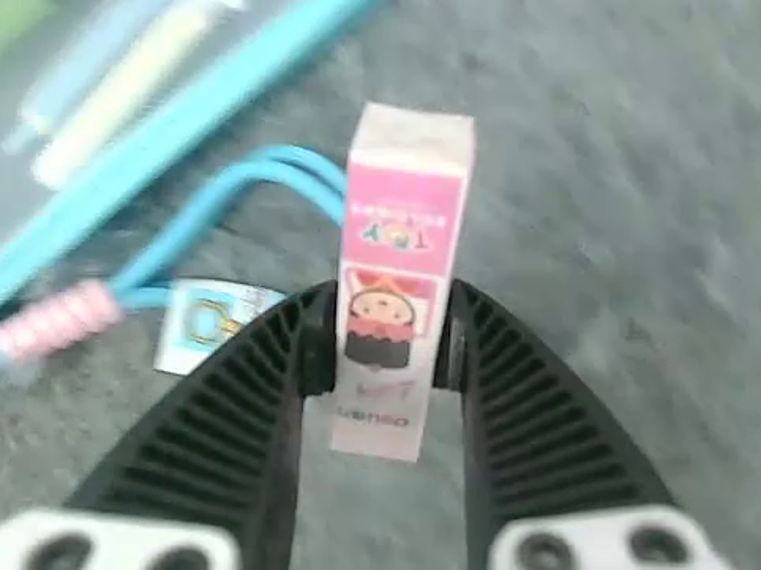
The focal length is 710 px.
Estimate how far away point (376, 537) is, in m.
0.207
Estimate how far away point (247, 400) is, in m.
0.097
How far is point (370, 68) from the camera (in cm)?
23.4
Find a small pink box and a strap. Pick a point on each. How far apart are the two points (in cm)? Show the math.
Small pink box: at (404, 193), depth ≈ 10.2 cm
Strap: at (239, 180), depth ≈ 21.5 cm
Gap in the image plane ≈ 5.5 cm
Depth gap = 21.5 - 10.2 = 11.3 cm
Straight-line distance = sqrt(gap in the image plane^2 + depth gap^2) = sqrt(5.5^2 + 11.3^2) = 12.6 cm
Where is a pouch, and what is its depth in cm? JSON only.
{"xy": [150, 19], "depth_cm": 22.3}
